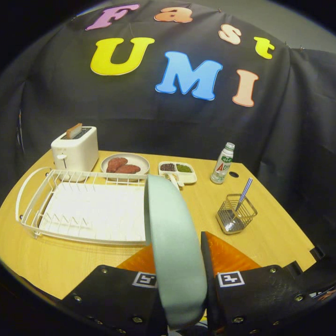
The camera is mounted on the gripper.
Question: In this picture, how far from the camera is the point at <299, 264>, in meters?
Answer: 0.219 meters.

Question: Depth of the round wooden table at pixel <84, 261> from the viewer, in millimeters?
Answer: About 244 millimeters.

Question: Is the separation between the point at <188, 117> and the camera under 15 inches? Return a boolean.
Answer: False

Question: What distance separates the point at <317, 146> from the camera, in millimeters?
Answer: Somewhere near 577 millimeters.

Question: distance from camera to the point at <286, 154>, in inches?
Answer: About 31.8 inches.

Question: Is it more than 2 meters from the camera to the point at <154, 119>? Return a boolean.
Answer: False

